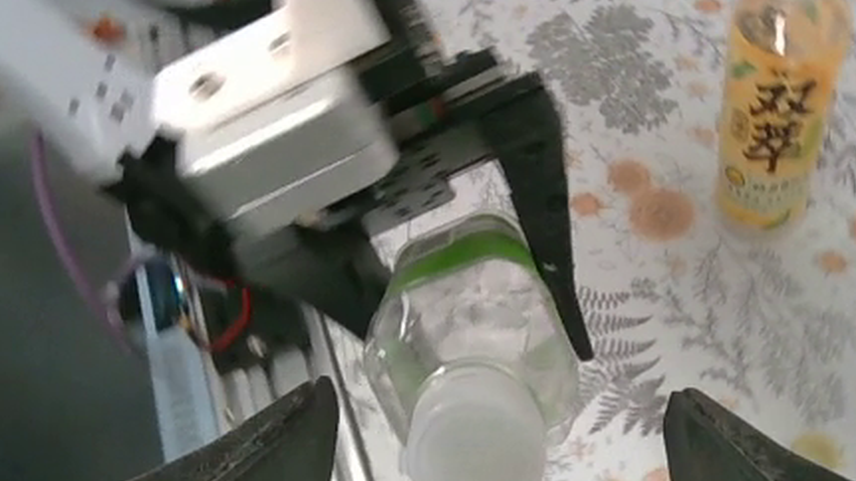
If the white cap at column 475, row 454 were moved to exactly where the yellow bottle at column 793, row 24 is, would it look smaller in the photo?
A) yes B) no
A) yes

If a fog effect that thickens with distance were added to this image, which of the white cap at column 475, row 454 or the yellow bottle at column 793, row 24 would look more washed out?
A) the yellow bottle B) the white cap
A) the yellow bottle

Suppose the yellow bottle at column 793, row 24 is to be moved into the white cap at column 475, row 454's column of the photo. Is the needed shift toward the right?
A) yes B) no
B) no

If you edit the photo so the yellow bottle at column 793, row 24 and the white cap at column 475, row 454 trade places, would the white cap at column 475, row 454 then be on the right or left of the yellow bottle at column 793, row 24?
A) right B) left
A) right

